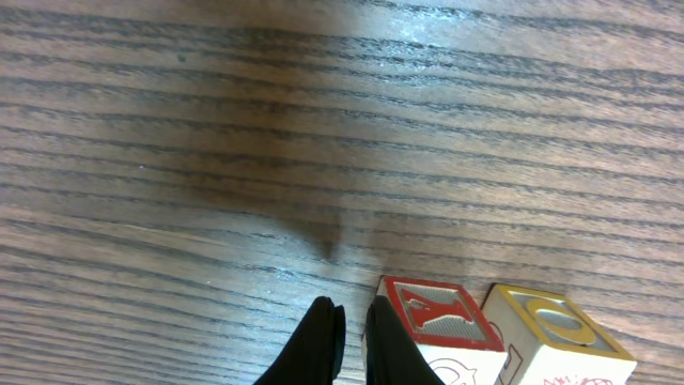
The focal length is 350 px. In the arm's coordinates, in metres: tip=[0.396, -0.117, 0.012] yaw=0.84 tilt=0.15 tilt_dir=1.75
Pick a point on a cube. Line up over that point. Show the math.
Cube: pixel (563, 352)
Spot straight below the gripper: (334, 277)
Offset right in the picture ≈ 0.060 m
Offset up in the picture ≈ -0.008 m
Picture right, in the arm's axes = (cos(yaw), sin(yaw)) = (cos(0.84), sin(0.84)) = (0.667, 0.745)
Picture up, in the arm's axes = (-sin(yaw), cos(yaw)) = (-0.745, 0.667)
Move = offset right × picture right + offset up × picture up = 0.060 × (0.667, 0.745) + (-0.008) × (-0.745, 0.667) = (0.046, 0.039) m
Goal = tip + move = (0.396, -0.117) + (0.046, 0.039) = (0.442, -0.078) m
Distance to move = √(0.046² + 0.039²) = 0.060 m
Lined up before the move (within 0.02 m)? 0.060 ≥ 0.02, so no
